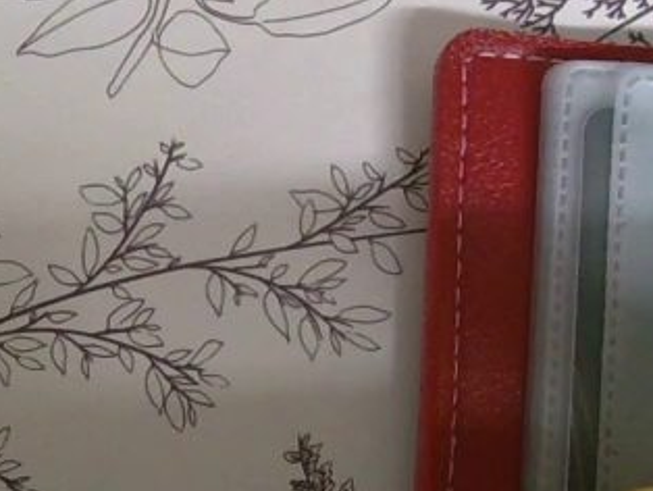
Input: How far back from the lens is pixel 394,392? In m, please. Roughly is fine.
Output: 0.10 metres.
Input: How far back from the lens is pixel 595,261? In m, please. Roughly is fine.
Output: 0.09 metres.
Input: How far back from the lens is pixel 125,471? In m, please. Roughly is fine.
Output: 0.10 metres.
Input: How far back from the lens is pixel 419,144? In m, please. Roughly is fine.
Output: 0.11 metres.
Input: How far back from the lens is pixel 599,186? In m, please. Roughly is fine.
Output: 0.09 metres.
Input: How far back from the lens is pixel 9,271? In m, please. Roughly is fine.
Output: 0.10 metres.
